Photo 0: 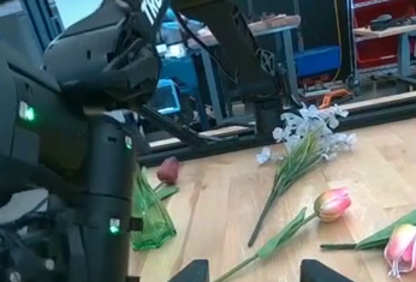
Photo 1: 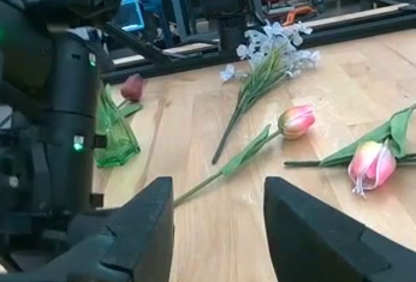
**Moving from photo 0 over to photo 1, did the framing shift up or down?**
down

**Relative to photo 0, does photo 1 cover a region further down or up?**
down

